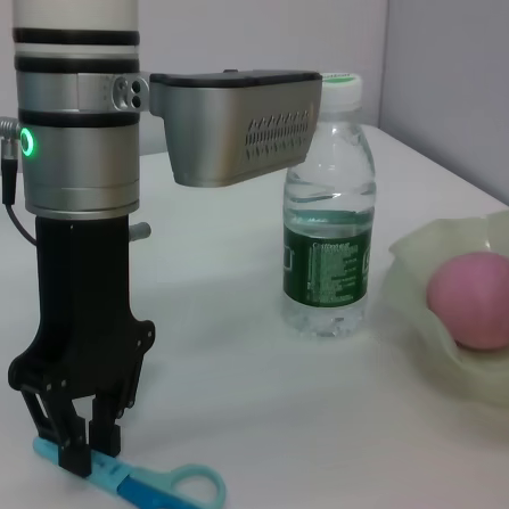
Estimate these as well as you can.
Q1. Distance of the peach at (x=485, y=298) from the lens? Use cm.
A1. About 44.7 cm.

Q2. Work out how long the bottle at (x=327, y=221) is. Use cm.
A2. About 18.0 cm.

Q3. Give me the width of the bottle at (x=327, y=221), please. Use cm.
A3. About 5.9 cm.

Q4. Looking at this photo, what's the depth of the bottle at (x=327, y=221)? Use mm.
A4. About 453 mm.

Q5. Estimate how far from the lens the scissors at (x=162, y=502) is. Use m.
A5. About 0.375 m.

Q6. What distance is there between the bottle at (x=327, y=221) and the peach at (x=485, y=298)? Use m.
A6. About 0.112 m.

